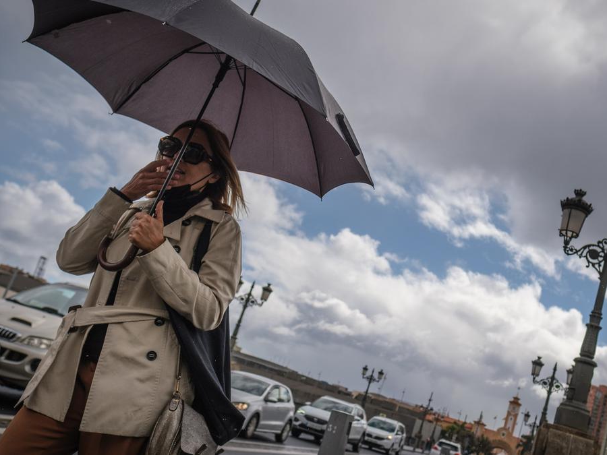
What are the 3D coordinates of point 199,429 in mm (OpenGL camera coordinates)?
(-327, -637, -1809)

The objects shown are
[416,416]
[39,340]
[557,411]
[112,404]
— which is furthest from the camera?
[416,416]

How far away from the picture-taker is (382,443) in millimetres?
20455

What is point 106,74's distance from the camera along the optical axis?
3.06 metres

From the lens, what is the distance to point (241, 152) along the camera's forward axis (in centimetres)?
309

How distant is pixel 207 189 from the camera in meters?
2.18

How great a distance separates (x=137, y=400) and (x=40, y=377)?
32 centimetres

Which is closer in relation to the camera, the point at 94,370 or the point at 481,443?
the point at 94,370

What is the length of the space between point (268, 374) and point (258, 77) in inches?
1822

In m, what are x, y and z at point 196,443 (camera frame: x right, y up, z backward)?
(-0.33, -0.67, -1.79)

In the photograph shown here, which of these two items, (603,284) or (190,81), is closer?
(190,81)

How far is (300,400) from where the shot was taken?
29.1 m

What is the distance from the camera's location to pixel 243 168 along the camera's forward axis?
3087 mm

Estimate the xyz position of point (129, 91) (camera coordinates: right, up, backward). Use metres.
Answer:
(-0.94, 0.74, -3.12)

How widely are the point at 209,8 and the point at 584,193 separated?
9.15m

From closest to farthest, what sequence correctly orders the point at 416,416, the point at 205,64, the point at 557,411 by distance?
1. the point at 205,64
2. the point at 557,411
3. the point at 416,416

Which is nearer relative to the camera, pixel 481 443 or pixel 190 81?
pixel 190 81

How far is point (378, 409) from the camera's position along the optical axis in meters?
49.0

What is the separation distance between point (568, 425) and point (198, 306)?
851 centimetres

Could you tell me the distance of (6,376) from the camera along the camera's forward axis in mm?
6498

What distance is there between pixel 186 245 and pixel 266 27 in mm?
1072

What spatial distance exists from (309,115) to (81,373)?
5.46 feet

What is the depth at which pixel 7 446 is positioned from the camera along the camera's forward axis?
179 cm
